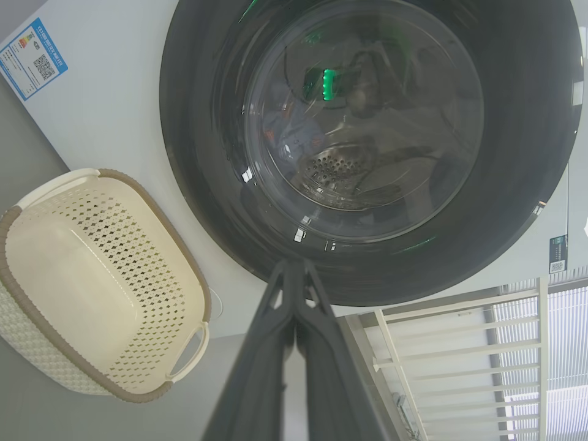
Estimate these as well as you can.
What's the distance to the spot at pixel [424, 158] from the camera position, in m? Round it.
0.36 m
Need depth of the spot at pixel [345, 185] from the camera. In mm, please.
404 mm
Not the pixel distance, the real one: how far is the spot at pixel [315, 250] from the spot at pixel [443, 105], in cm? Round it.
25 cm
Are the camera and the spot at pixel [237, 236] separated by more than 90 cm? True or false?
false
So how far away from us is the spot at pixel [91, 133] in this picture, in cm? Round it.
43 cm
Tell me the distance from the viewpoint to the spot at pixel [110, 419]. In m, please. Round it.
0.44 m
